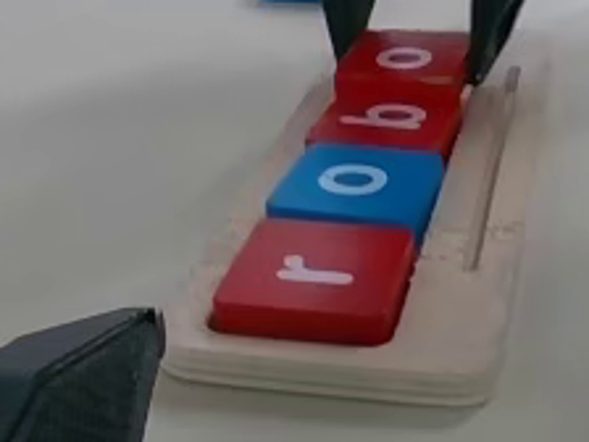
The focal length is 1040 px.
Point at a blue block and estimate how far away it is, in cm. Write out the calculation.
Location: (340, 182)
Edges: (286, 174), (434, 198)
Span in pixels = √((434 − 286)² + (198 − 174)²) = 150 px
True span ≈ 3.1 cm
Depth = focal length × true span ÷ span in pixels = 1040 × 3.1 ÷ 150 = 21.5 cm
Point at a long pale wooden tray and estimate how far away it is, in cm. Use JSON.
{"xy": [445, 359], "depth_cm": 16.7}
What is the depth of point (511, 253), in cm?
19.3
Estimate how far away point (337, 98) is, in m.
0.244
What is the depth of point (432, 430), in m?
0.163
